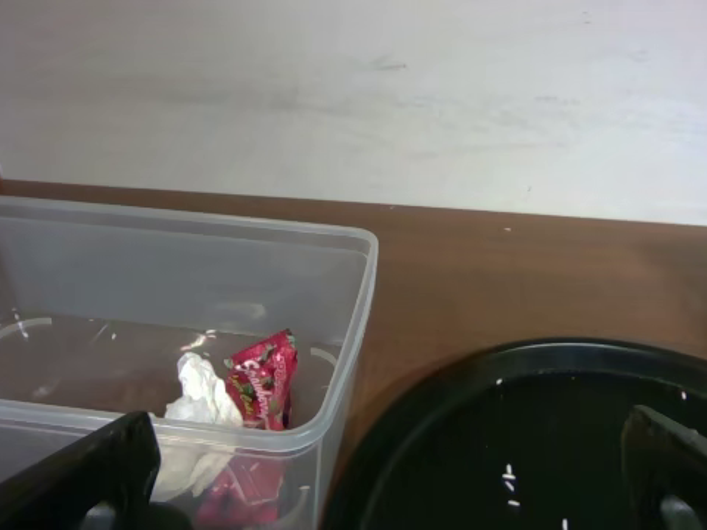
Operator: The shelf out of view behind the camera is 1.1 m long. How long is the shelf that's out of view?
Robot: 1.1 m long
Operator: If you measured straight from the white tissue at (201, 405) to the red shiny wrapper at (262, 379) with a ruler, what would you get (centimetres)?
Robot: 4.9 cm
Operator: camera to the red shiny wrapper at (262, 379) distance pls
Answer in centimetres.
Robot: 32.6 cm
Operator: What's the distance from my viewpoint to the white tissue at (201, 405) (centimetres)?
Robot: 28.7 cm
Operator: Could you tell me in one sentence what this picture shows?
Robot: A clear plastic container holding a crumpled white tissue and a shiny red wrapper sits on a brown wooden surface beside a round black tray-like object, with dark gripper fingers at the bottom edges.
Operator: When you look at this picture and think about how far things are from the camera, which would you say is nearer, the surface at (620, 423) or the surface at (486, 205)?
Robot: The surface at (620, 423)
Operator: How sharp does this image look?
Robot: It looks a little soft and grainy, but the main objects are still easy to make out.
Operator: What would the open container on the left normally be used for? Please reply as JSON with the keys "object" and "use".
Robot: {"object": "clear plastic container", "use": "storing or holding items"}
